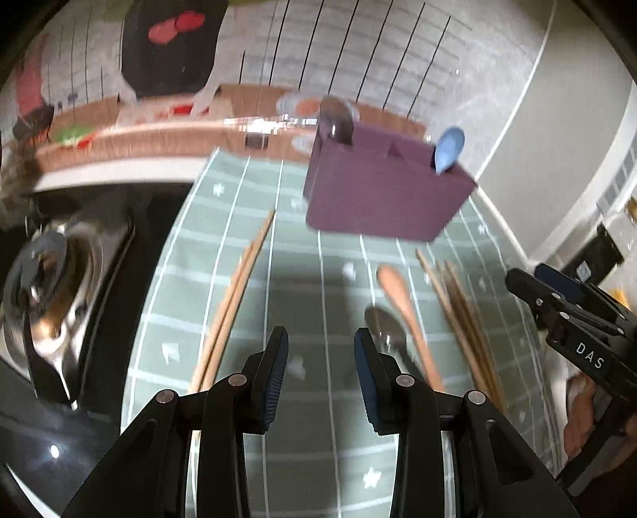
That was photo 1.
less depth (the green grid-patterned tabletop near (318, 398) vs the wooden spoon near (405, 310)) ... the green grid-patterned tabletop
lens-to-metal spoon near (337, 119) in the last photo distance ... 219 mm
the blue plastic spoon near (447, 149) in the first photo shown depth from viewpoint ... 255 mm
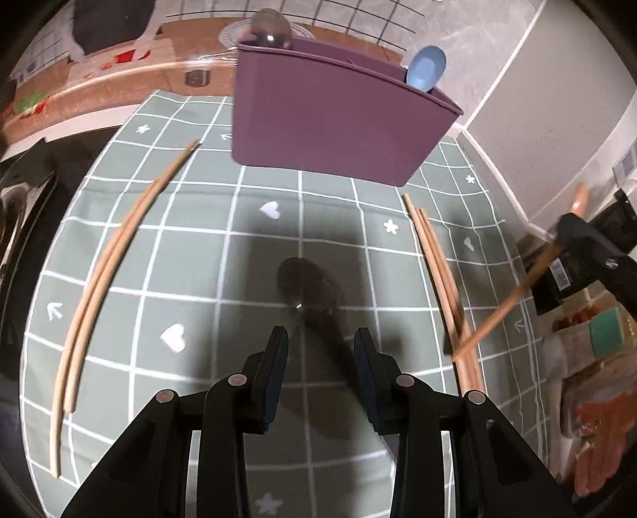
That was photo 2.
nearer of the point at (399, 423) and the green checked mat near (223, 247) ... the point at (399, 423)
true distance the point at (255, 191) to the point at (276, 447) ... 173 mm
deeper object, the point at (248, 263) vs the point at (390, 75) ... the point at (390, 75)
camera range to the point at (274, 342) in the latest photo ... 101 mm
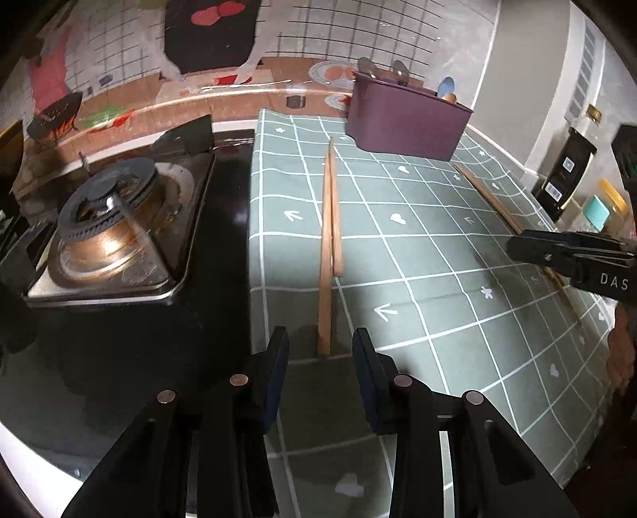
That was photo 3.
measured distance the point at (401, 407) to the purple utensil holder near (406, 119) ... 338 mm
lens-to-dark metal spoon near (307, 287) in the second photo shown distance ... 153 mm
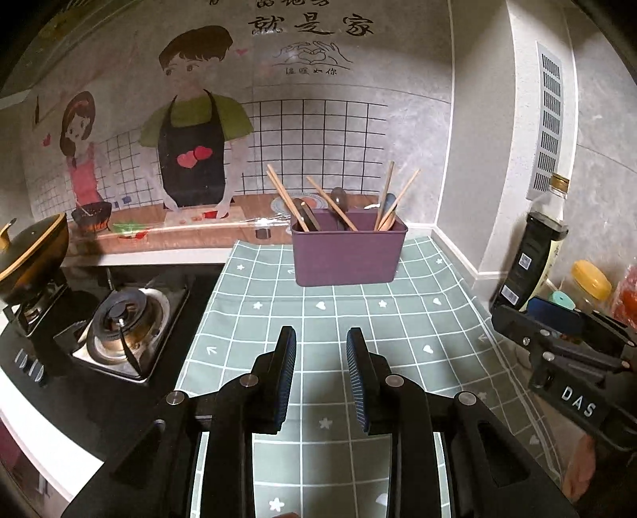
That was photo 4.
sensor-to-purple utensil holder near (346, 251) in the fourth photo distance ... 387 mm
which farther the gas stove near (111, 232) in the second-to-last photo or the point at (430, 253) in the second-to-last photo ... the point at (430, 253) in the second-to-last photo
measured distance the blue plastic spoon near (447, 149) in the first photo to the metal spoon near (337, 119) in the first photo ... 148 mm
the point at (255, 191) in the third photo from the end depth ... 178 mm
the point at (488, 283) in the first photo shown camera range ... 287 mm
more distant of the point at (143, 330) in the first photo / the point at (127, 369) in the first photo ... the point at (143, 330) in the first photo
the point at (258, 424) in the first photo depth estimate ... 64 mm
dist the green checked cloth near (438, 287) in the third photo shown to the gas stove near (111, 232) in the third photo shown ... 256 mm
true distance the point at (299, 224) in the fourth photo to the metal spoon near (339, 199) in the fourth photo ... 87 mm
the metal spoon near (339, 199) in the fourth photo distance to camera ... 422 mm
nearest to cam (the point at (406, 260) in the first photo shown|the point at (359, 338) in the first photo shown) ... the point at (359, 338) in the first photo shown
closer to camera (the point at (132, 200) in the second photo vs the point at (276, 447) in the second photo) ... the point at (276, 447) in the second photo
